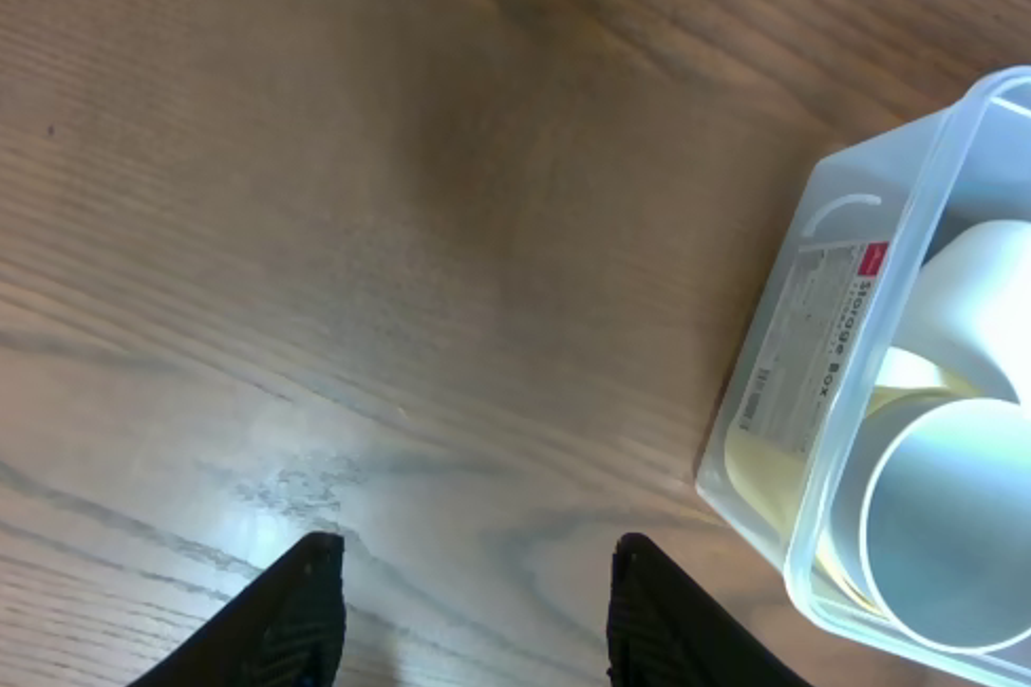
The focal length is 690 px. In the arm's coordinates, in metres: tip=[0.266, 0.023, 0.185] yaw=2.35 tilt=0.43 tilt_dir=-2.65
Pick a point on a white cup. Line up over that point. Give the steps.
White cup: at (1013, 292)
Where the gripper would land: (402, 389)
Error right in the picture ≈ 0.211 m
Error up in the picture ≈ 0.042 m
Picture right, in the arm's axes = (cos(yaw), sin(yaw)) = (cos(2.35), sin(2.35)) = (-0.703, 0.711)
Picture up, in the arm's axes = (-sin(yaw), cos(yaw)) = (-0.711, -0.703)
Move = error right × picture right + error up × picture up = 0.211 × (-0.703, 0.711) + 0.042 × (-0.711, -0.703) = (-0.178, 0.120) m
Goal = tip + move = (0.266, 0.023) + (-0.178, 0.120) = (0.088, 0.143) m
Length of the move = √((-0.178)² + 0.120²) = 0.215 m
Lined up already (within 0.02 m)? 0.215 ≥ 0.02, so no
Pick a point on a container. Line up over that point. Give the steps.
Container: at (1021, 155)
Where the gripper would land: (402, 389)
Error right in the picture ≈ 0.209 m
Error up in the picture ≈ 0.089 m
Picture right, in the arm's axes = (cos(yaw), sin(yaw)) = (cos(2.35), sin(2.35)) = (-0.703, 0.711)
Picture up, in the arm's axes = (-sin(yaw), cos(yaw)) = (-0.711, -0.703)
Move = error right × picture right + error up × picture up = 0.209 × (-0.703, 0.711) + 0.089 × (-0.711, -0.703) = (-0.210, 0.086) m
Goal = tip + move = (0.266, 0.023) + (-0.210, 0.086) = (0.056, 0.109) m
Length of the move = √((-0.210)² + 0.086²) = 0.227 m
Lined up already (within 0.02 m)? 0.227 ≥ 0.02, so no
